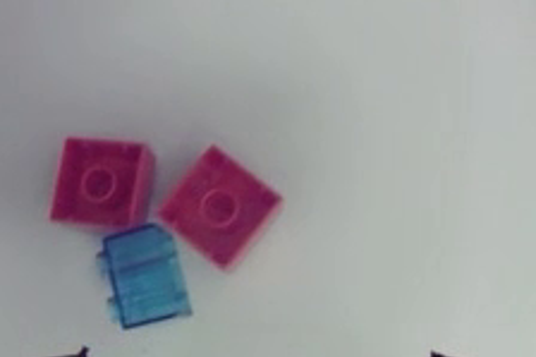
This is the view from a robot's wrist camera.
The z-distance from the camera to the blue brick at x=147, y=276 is 17.5 cm.
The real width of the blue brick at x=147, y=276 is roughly 2.5 cm.
